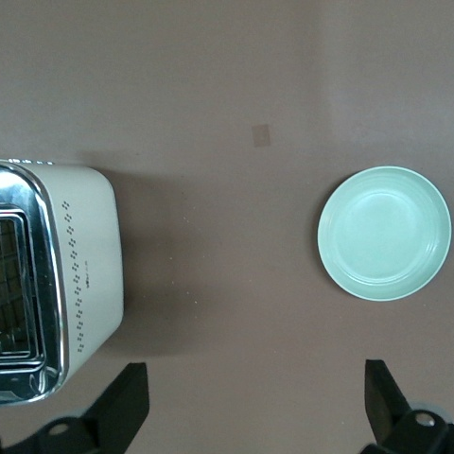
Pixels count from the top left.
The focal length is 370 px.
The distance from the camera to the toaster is 356mm.
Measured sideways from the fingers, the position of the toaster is 216mm left.
